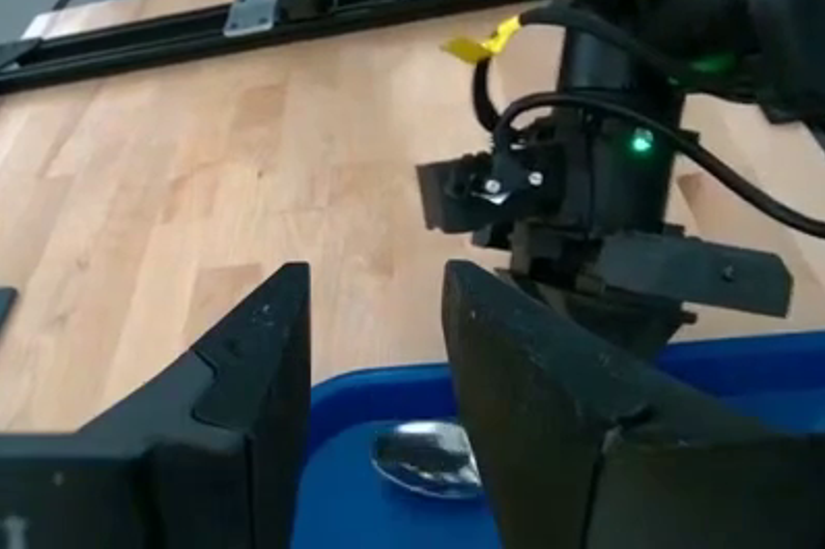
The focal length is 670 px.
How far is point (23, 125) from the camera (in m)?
0.69
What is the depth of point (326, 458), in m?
0.36
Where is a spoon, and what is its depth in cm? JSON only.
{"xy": [423, 458], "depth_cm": 34.0}
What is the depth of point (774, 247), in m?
0.39
